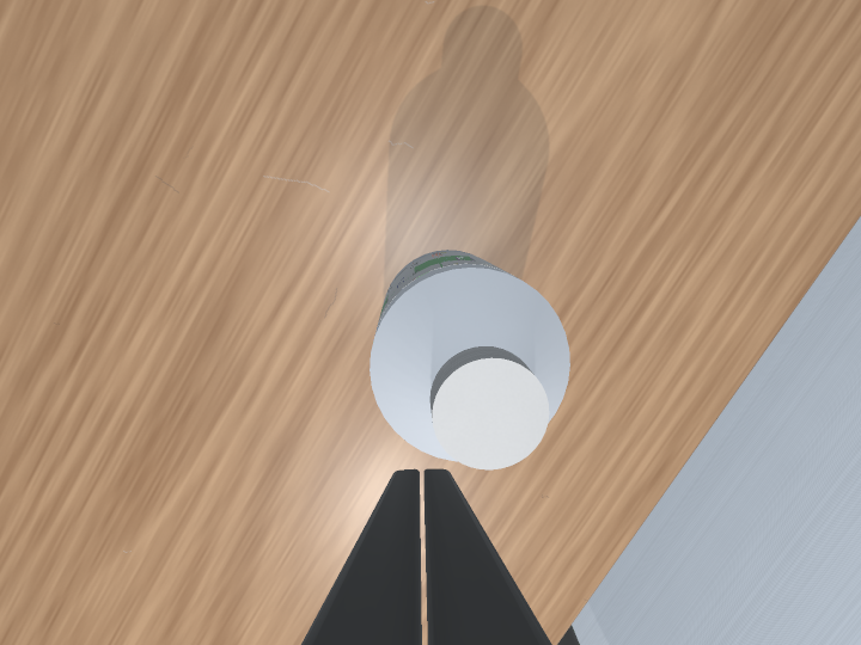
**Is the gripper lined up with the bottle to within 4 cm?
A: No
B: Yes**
B

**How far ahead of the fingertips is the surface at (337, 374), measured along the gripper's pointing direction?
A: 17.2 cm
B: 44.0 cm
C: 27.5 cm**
A

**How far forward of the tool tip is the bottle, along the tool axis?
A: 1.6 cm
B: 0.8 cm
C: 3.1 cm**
C

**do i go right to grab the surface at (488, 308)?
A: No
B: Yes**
B

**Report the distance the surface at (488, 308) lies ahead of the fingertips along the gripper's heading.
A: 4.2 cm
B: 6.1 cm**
B

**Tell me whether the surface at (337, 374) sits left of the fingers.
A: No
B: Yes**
B

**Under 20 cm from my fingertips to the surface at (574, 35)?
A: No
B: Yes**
A

